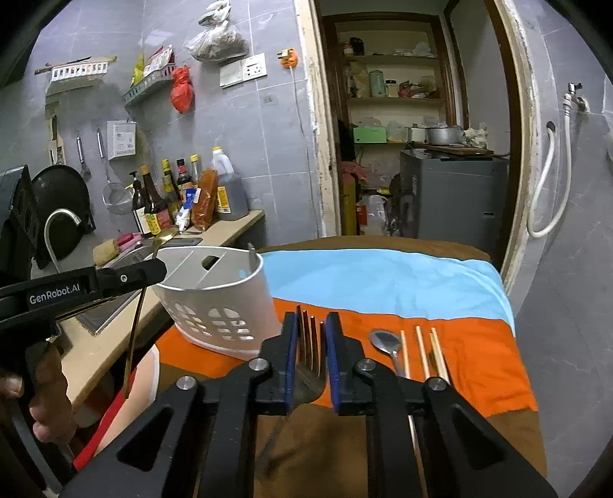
- the surface at (308, 79) camera distance (millimetres): 556
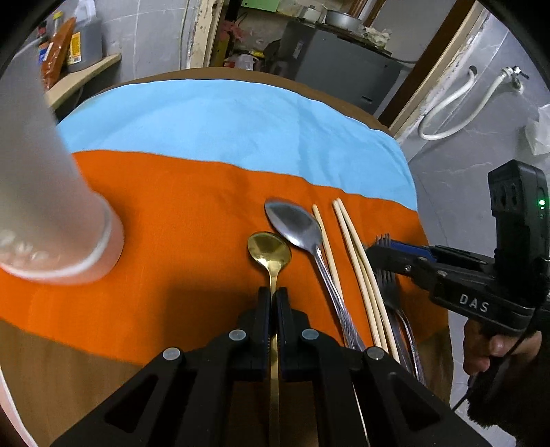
- the surface at (265, 375) camera distance (millimetres): 68
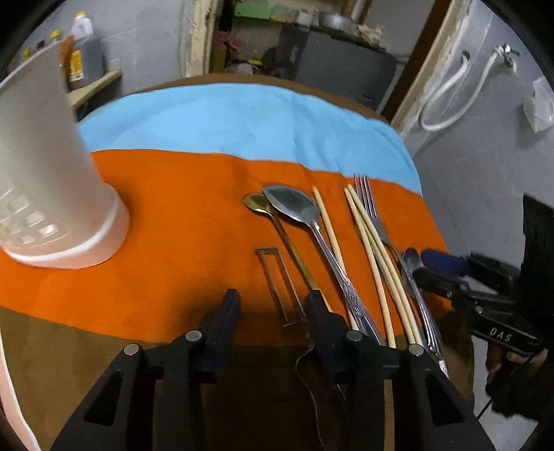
- the surface at (290, 169) camera distance (millimetres): 185
